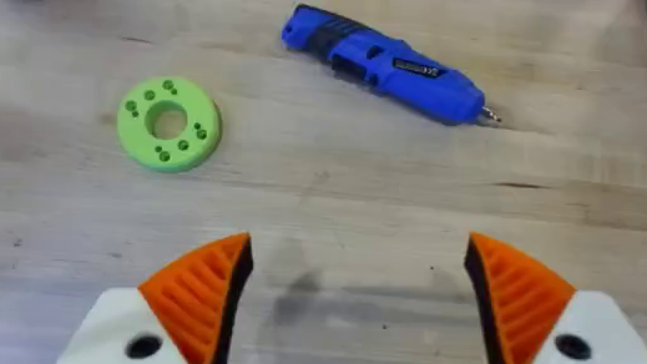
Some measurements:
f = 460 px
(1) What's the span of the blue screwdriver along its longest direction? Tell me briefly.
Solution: It measures roughly 23.7 cm.
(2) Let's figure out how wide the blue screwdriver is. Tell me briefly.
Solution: 5.6 cm wide.
